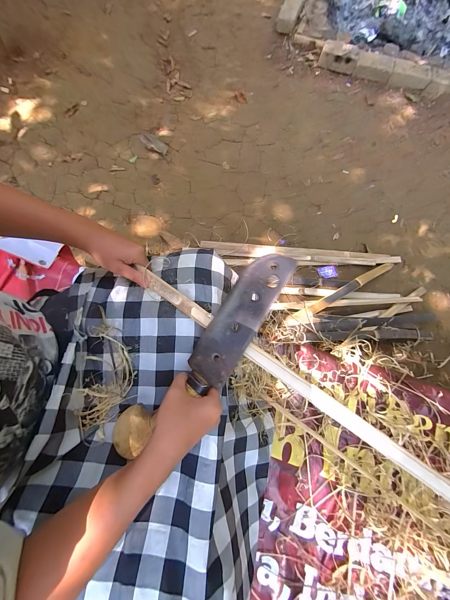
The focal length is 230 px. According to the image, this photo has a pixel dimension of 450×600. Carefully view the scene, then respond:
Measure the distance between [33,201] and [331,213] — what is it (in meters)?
1.20

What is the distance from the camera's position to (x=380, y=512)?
0.47m

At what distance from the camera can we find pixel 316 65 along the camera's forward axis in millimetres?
1330

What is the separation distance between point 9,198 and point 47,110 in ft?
4.82

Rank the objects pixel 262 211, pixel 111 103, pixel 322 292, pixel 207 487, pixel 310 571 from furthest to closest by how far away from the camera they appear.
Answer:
pixel 111 103 > pixel 262 211 > pixel 322 292 > pixel 310 571 > pixel 207 487

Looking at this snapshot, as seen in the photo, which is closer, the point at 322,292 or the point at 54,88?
the point at 322,292

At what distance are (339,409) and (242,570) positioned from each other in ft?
0.97

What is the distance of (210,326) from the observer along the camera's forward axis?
14.05 inches

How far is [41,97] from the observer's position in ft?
4.25

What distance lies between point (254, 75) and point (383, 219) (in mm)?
1118

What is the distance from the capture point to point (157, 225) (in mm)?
1136

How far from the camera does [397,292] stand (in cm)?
105.5

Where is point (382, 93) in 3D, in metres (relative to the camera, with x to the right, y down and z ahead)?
(0.886, -1.162, 1.312)

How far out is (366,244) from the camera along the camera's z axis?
1124mm

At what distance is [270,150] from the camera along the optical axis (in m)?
1.26

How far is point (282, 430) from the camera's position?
517mm

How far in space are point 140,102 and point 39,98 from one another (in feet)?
1.77

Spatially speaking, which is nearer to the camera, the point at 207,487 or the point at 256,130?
the point at 207,487

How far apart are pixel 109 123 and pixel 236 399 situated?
160.6cm

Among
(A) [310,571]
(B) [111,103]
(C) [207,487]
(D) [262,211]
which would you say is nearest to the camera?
(C) [207,487]

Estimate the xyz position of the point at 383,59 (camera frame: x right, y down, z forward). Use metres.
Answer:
(0.878, -1.337, 1.292)

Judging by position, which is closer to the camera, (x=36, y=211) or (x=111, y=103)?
(x=36, y=211)

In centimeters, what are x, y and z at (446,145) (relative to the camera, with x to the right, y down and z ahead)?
(120.1, -83.9, 126.2)
